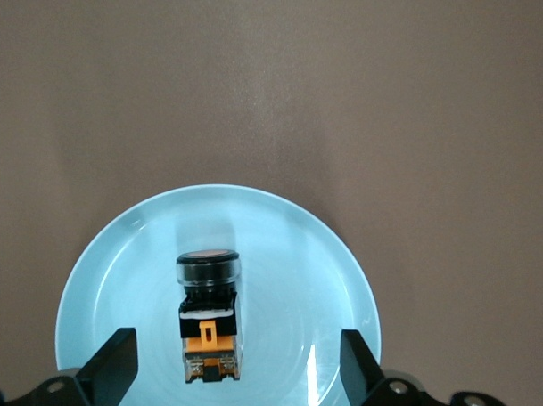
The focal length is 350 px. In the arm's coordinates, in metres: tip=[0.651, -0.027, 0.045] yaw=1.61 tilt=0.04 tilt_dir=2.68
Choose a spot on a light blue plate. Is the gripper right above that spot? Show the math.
Light blue plate: at (311, 268)
Where the gripper would land: (240, 333)
Error right in the picture ~ 0.043 m
Error up in the picture ~ 0.028 m
Picture right, in the arm's axes = (cos(yaw), sin(yaw)) = (cos(1.61), sin(1.61)) = (-0.039, 0.999)
Picture up, in the arm's axes = (-sin(yaw), cos(yaw)) = (-0.999, -0.039)
Move = error right * picture right + error up * picture up = 0.043 * (-0.039, 0.999) + 0.028 * (-0.999, -0.039) = (-0.030, 0.042) m
New position = tip + move = (0.651, -0.027) + (-0.030, 0.042) = (0.621, 0.015) m
Length of the move = sqrt((-0.030)**2 + 0.042**2) = 0.052 m
Lined up (within 0.02 m)? 0.052 >= 0.02, so no
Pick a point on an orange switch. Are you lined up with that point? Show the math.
Orange switch: at (209, 317)
Where the gripper would land: (240, 333)
Error right in the picture ~ -0.016 m
Error up in the picture ~ 0.011 m
Picture right, in the arm's axes = (cos(yaw), sin(yaw)) = (cos(1.61), sin(1.61)) = (-0.039, 0.999)
Picture up, in the arm's axes = (-sin(yaw), cos(yaw)) = (-0.999, -0.039)
Move = error right * picture right + error up * picture up = -0.016 * (-0.039, 0.999) + 0.011 * (-0.999, -0.039) = (-0.010, -0.016) m
New position = tip + move = (0.651, -0.027) + (-0.010, -0.016) = (0.641, -0.043) m
Length of the move = sqrt((-0.010)**2 + (-0.016)**2) = 0.019 m
Lined up (within 0.02 m)? 0.019 < 0.02, so yes
